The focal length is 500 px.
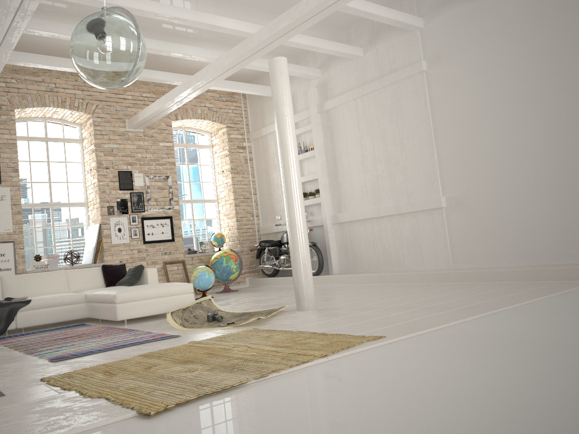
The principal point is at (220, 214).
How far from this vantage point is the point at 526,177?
7.02 metres

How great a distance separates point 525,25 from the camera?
6.96m

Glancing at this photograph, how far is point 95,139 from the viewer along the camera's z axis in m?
9.80

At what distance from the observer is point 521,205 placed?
7.09 m

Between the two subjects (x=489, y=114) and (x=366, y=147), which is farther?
(x=366, y=147)

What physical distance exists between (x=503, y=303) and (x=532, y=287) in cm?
130

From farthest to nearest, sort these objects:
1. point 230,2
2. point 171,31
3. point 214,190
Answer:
point 214,190, point 171,31, point 230,2

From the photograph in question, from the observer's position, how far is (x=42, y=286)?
298 inches

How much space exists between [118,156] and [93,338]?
523 cm

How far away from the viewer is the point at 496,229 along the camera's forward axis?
738cm

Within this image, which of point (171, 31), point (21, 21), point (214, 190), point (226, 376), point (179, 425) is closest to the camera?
point (179, 425)

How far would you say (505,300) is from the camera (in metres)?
5.13

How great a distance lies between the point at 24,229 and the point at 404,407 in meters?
8.54

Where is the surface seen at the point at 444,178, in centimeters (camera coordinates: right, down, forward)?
(357, -58, 802)

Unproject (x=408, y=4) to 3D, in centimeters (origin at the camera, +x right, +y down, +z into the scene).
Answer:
(315, -351, 841)

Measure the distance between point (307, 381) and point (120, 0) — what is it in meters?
5.52

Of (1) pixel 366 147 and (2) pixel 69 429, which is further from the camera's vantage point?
(1) pixel 366 147

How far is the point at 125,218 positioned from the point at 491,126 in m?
6.51

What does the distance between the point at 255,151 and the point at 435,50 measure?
187 inches

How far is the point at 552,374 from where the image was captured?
2.54 m

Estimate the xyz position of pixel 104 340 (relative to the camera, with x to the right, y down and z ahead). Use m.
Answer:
(-1.19, 1.30, 5.20)

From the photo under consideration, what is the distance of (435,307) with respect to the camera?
17.0 ft

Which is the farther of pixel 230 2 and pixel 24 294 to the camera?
pixel 230 2
